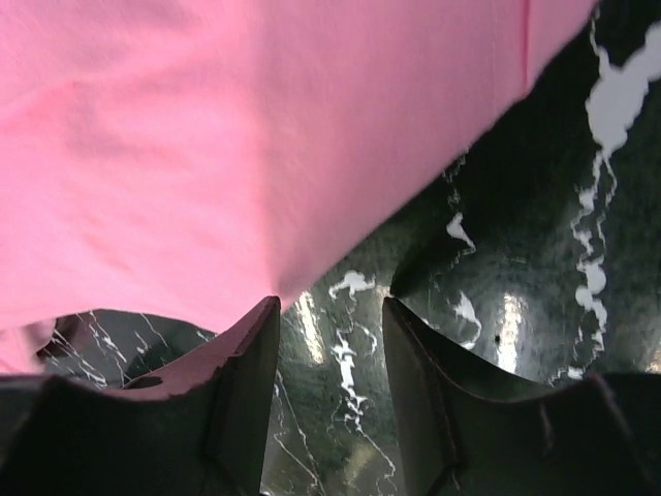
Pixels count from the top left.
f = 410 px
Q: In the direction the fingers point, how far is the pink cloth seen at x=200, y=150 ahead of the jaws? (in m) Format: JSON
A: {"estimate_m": 0.027}
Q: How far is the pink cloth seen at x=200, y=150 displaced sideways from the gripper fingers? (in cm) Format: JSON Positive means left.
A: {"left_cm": 4.1}
